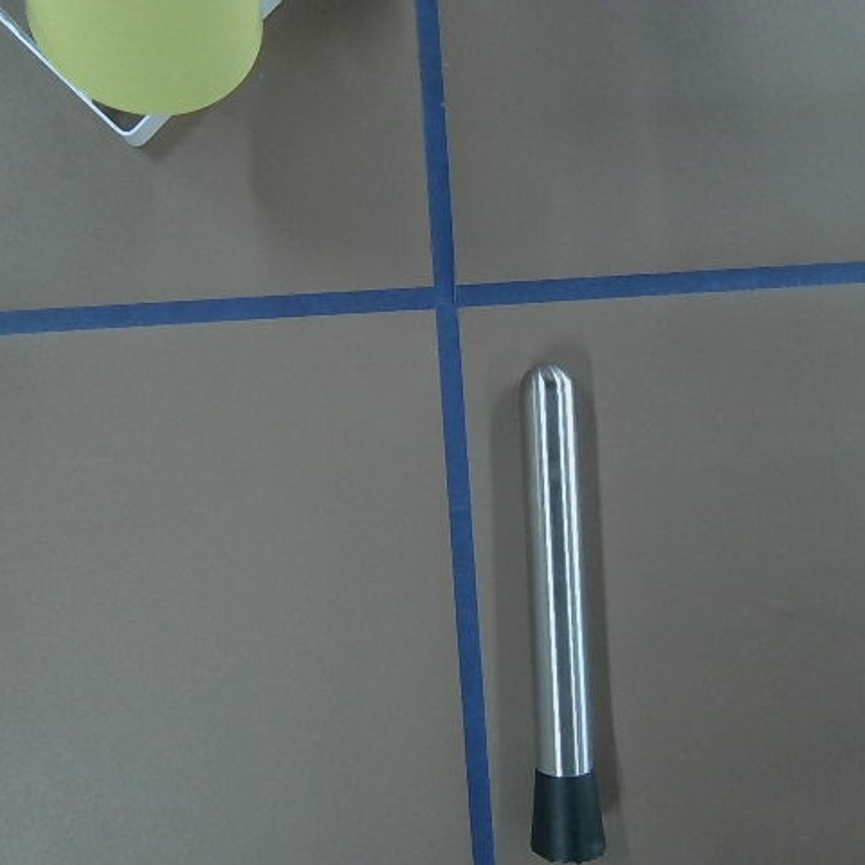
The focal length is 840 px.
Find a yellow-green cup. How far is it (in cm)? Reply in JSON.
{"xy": [143, 54], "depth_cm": 27.0}
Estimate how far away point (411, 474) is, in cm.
37.1
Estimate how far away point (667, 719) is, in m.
0.379
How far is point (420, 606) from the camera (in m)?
0.372
